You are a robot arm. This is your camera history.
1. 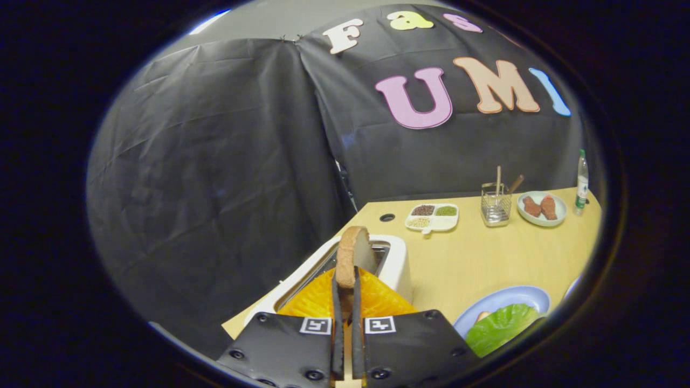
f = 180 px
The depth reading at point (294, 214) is 686 millimeters.
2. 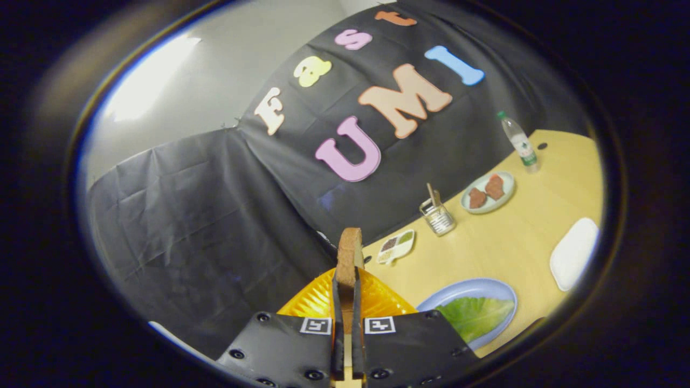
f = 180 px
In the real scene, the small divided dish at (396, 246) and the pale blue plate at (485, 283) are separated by 420 millimeters, point to point.
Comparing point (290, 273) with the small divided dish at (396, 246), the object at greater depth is point (290, 273).
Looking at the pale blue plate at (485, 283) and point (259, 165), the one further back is point (259, 165).
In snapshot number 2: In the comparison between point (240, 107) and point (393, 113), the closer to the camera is point (393, 113).
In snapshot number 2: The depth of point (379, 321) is 61 millimeters.
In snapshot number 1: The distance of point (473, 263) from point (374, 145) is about 694 millimeters.
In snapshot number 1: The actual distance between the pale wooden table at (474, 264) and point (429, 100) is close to 712 millimeters.
